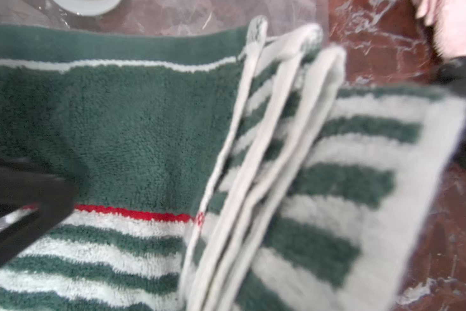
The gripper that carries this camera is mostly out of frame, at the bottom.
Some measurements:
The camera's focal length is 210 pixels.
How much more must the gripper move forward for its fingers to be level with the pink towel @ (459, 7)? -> 14.6 centimetres
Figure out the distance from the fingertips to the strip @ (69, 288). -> 7.4 centimetres
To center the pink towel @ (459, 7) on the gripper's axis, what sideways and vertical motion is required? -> right 19.6 centimetres, up 12.4 centimetres
